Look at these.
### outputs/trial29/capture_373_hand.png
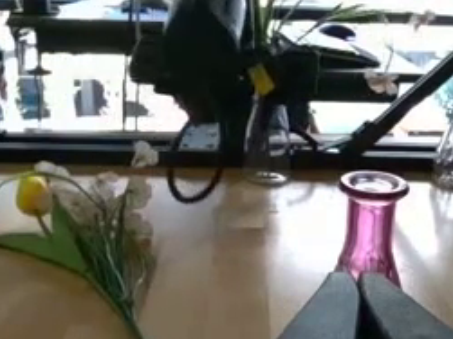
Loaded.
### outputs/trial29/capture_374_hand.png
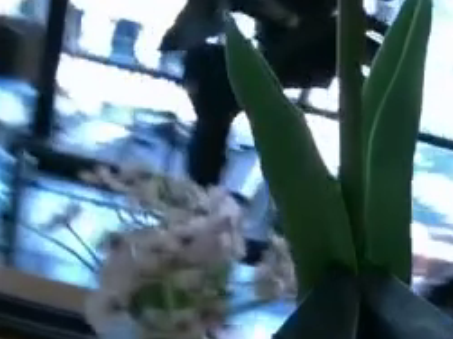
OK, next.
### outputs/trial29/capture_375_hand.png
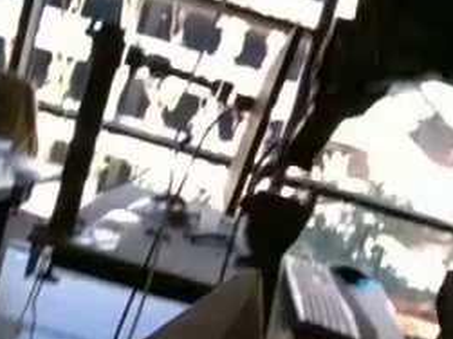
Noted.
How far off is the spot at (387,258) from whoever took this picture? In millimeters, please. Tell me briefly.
It's 3537 mm away.

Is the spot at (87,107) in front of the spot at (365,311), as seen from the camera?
Yes

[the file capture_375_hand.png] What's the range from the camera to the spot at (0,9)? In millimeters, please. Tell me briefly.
3552 mm, roughly.

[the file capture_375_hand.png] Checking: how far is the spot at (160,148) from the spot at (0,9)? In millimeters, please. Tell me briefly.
Approximately 1192 mm.

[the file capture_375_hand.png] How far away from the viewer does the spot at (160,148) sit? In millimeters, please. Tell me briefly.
Estimated at 3502 mm.

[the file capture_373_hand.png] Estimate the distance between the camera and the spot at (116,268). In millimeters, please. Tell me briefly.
Somewhere near 493 mm.

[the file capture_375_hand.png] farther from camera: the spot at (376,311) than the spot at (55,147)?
No

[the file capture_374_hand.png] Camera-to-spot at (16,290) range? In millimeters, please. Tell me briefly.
That's 869 mm.

